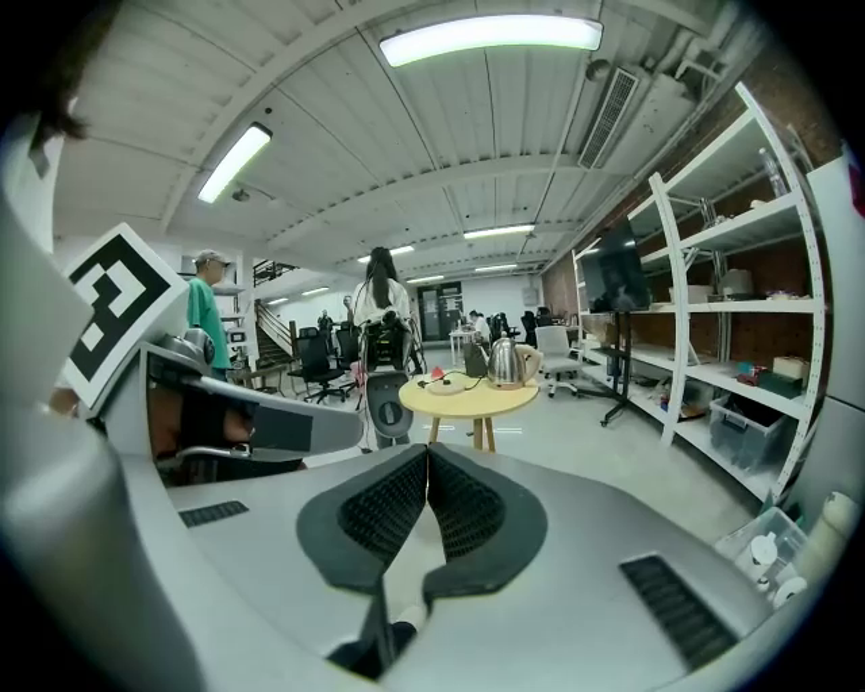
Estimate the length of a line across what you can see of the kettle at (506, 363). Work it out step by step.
Actual span: about 18.6 cm
Opposite edges: (490, 357), (534, 374)
Span in pixels = sqrt((534 - 490)^2 + (374 - 357)^2) = 47 px
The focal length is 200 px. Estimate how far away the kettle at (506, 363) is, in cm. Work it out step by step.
Depth = focal length * actual span / span in pixels = 200 * 18.6 / 47 = 79.1 cm
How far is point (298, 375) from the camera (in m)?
2.668
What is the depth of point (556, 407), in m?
1.965
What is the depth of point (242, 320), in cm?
272.9
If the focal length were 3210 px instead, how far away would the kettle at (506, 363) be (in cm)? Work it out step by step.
Depth = focal length * actual span / span in pixels = 3210 * 18.6 / 47 = 1270.3 cm
